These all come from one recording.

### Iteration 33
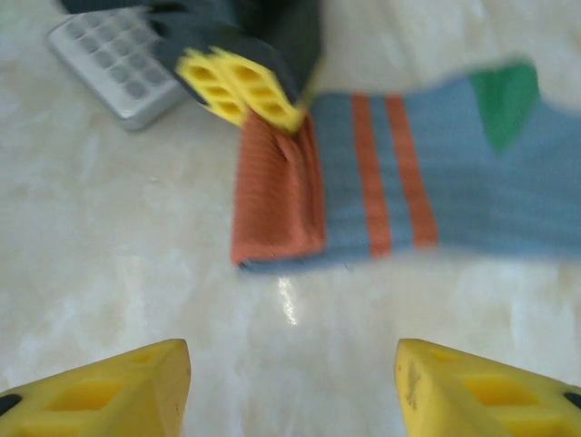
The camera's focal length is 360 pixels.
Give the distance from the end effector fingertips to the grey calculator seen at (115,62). Approximately 0.181 m

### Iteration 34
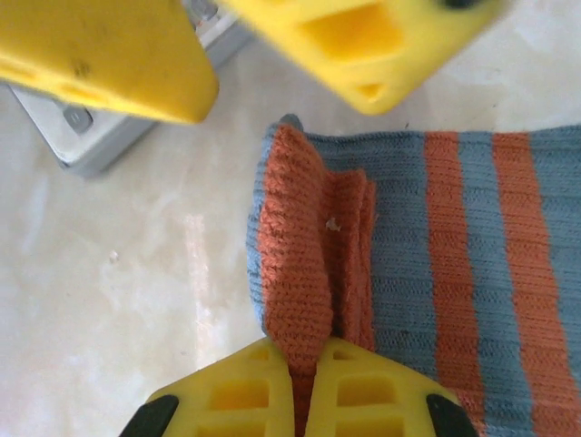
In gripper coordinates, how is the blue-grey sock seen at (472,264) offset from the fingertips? Right: 0.050 m; up: 0.018 m; forward: 0.016 m

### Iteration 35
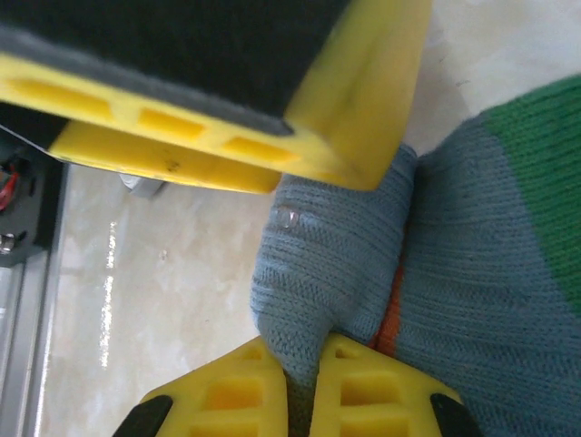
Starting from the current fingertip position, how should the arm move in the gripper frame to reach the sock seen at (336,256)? Right: 0.010 m; up: 0.030 m; forward: 0.002 m

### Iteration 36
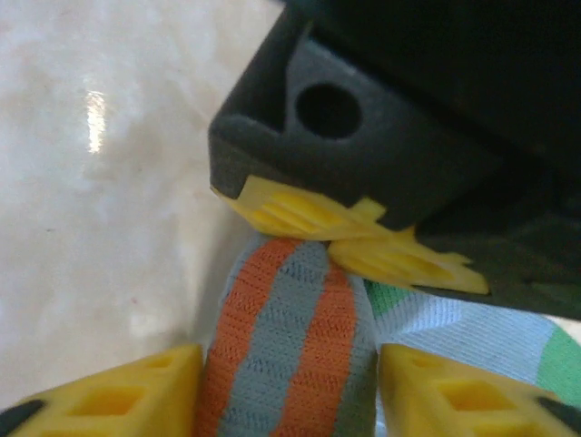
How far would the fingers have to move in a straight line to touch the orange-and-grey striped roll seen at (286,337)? Approximately 0.012 m
